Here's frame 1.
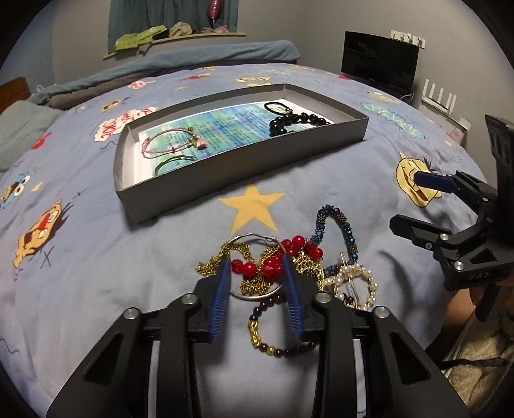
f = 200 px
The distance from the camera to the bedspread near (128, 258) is 4.7 inches.
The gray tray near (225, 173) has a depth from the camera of 6.2 inches.
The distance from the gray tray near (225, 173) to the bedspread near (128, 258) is 3.9 inches.
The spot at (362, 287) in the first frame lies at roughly 5.1 inches from the camera.
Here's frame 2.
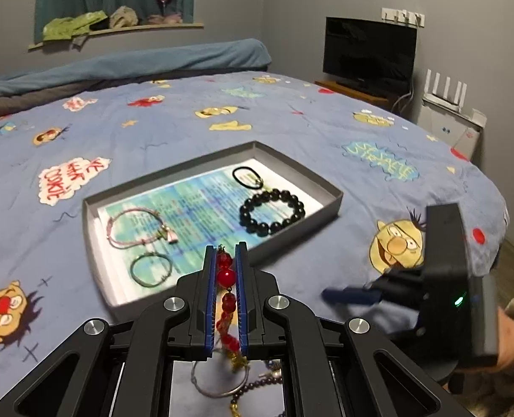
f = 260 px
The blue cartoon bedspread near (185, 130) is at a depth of 21.9 inches.
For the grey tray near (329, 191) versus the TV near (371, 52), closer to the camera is the grey tray.
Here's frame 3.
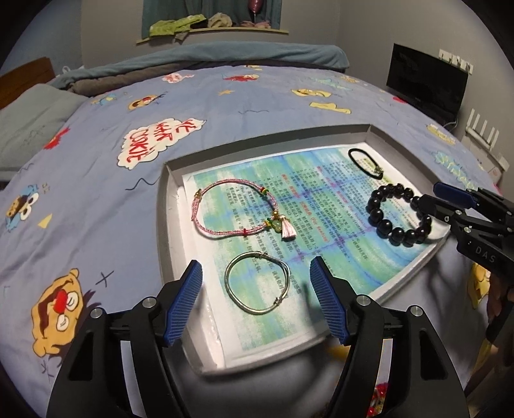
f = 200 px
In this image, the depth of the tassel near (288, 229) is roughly 6.4 inches.
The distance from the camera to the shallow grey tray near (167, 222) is 5.9 inches.
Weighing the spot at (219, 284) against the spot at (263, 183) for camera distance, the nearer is the spot at (219, 284).
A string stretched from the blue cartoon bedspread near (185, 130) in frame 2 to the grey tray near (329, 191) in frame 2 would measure 14.5 inches.
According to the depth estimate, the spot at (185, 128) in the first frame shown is 9.9 inches from the camera.
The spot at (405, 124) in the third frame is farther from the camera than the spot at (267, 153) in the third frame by 6.5 inches.
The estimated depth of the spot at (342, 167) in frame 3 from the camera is 8.6 inches.
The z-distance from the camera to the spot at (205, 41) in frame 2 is 82.1 inches.
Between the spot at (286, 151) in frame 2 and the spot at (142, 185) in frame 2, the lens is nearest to the spot at (142, 185) in frame 2.
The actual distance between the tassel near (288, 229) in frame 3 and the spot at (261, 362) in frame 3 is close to 4.2 inches.
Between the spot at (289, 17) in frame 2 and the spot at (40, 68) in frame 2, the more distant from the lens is the spot at (289, 17) in frame 2.
